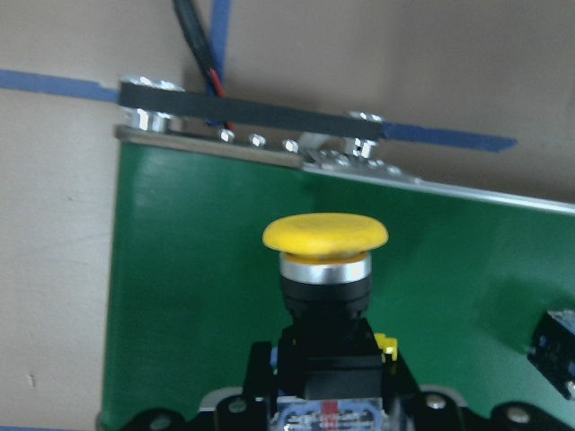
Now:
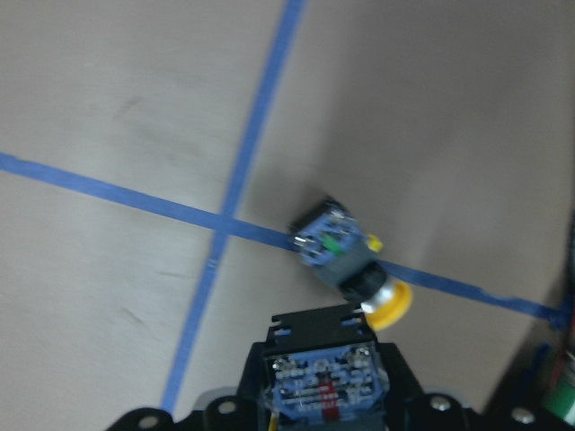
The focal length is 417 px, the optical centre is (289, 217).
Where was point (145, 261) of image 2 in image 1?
out of view
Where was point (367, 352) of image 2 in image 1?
moved
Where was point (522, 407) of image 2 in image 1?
on the gripper
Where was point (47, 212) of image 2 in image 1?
out of view
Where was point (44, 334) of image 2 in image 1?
out of view
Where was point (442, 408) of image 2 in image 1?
on the gripper
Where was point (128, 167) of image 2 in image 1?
out of view
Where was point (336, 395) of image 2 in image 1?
on the gripper
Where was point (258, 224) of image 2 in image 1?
out of view
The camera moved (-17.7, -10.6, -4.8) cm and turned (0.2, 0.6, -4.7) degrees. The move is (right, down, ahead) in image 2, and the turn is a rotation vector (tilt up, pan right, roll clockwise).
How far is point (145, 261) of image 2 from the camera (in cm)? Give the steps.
Match in image 1: out of view, so can't triangulate
Estimated depth ≈ 26.8 cm
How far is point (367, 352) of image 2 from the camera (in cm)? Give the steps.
Match in image 1: it moved, so can't triangulate
Estimated depth ≈ 12.3 cm
